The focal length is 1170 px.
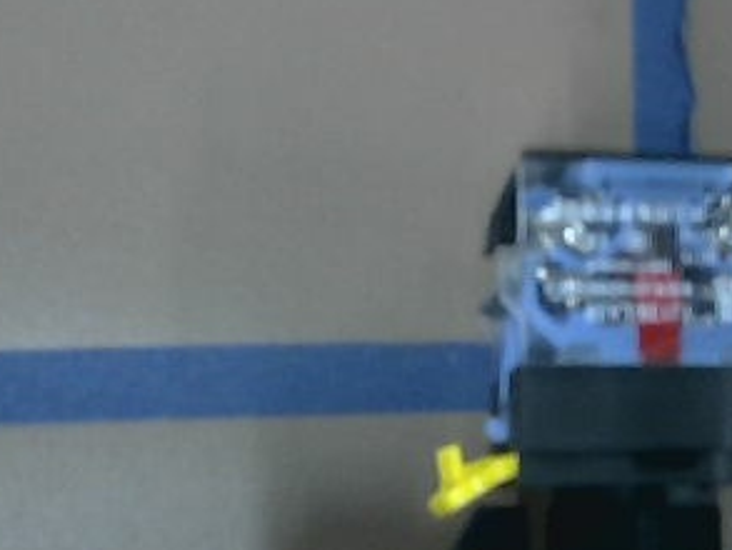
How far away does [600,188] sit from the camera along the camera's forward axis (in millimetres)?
132

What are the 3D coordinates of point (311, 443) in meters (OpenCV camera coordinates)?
(-0.007, 0.023, 0.159)

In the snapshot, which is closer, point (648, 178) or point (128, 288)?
point (648, 178)

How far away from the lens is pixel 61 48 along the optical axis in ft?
0.536

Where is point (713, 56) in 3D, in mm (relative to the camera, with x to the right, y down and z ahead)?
(50, -32, 164)

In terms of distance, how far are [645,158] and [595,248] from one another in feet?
0.042

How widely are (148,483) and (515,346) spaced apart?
5.5 centimetres

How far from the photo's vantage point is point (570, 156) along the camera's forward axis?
134 mm

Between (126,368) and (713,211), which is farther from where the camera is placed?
(126,368)

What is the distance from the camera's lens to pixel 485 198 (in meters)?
0.162

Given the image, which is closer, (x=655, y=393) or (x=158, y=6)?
(x=655, y=393)

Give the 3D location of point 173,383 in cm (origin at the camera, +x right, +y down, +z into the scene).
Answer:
(-2.5, 1.4, 16.0)

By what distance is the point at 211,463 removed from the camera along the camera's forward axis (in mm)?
159

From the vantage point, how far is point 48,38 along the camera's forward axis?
163 mm

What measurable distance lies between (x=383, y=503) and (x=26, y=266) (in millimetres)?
56

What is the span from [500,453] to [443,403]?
2.2 centimetres

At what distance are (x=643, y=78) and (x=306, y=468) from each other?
0.236ft

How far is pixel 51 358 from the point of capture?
0.160 m

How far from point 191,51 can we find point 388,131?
0.028 metres

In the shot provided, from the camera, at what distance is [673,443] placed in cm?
12.6

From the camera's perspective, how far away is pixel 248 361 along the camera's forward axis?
16.0 cm
